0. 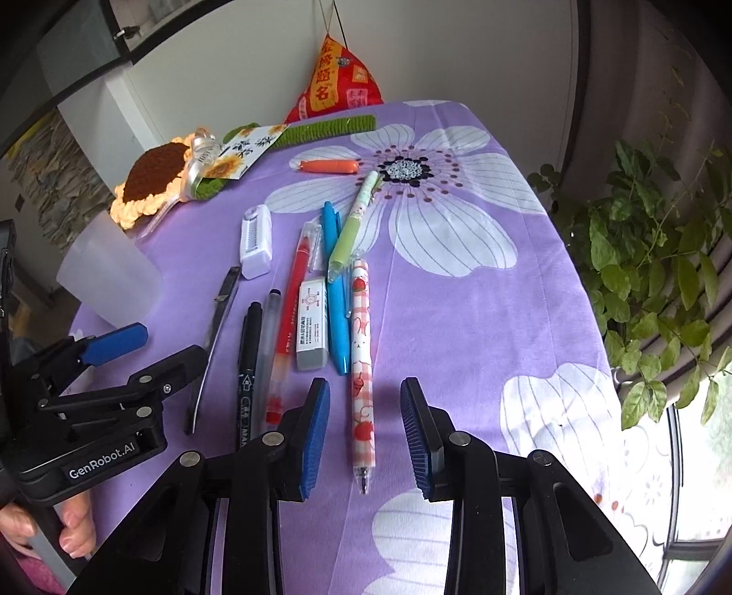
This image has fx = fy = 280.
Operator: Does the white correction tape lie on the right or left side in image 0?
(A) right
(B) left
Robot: (B) left
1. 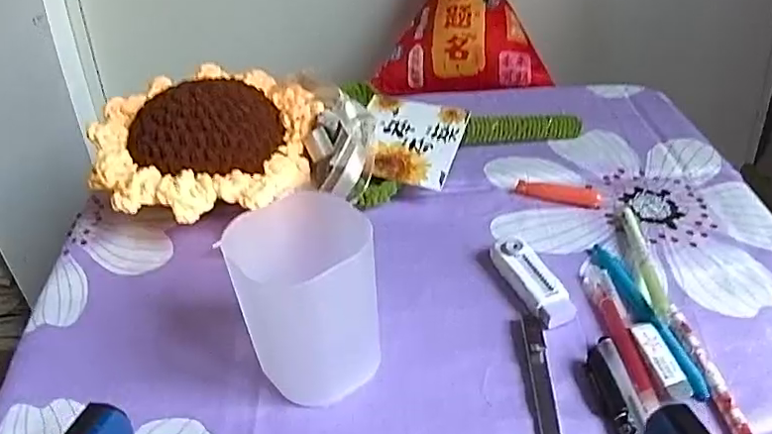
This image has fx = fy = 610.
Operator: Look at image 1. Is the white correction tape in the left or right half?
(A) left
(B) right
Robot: (B) right
